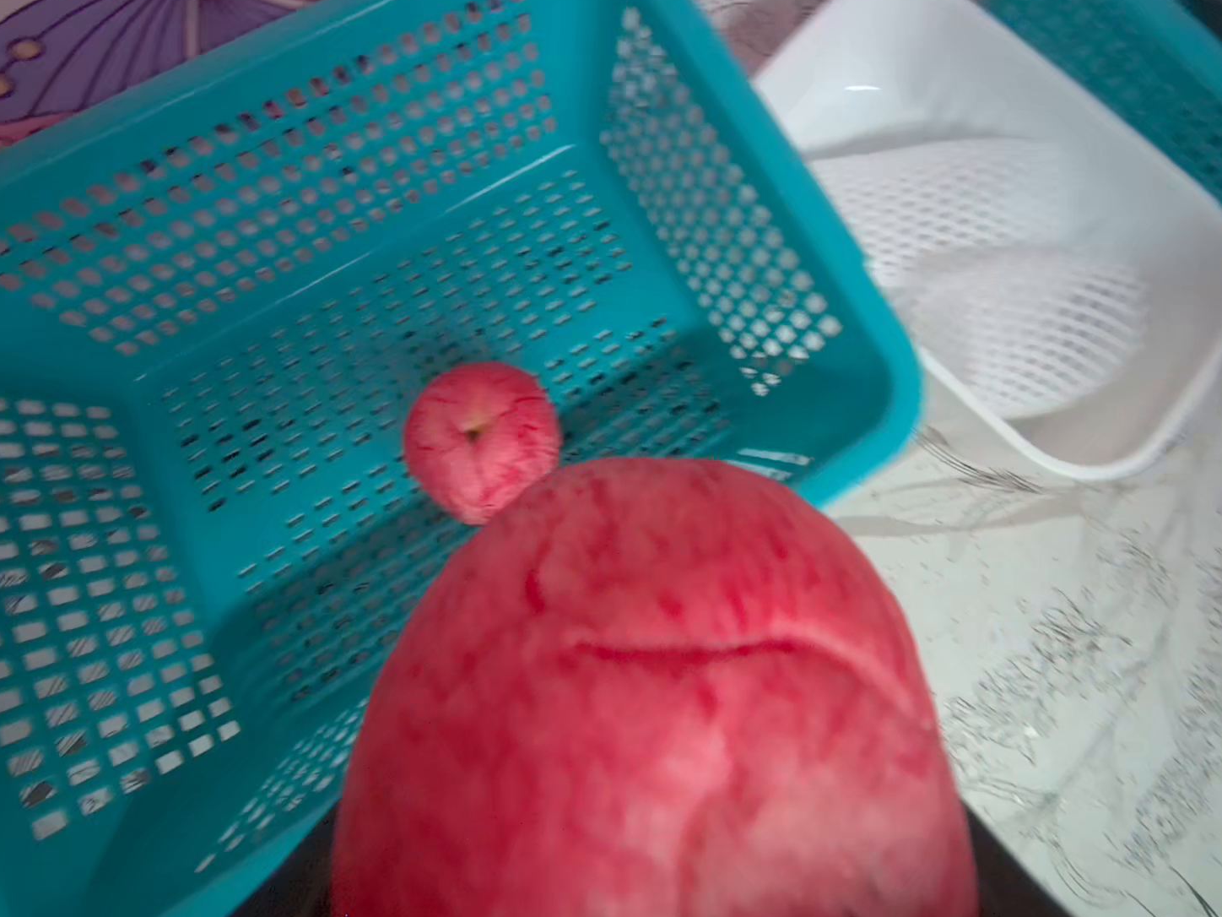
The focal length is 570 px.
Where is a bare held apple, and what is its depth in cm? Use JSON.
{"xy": [651, 709], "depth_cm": 5.1}
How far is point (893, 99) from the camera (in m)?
0.347
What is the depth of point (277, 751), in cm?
25.5
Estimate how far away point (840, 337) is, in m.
0.227
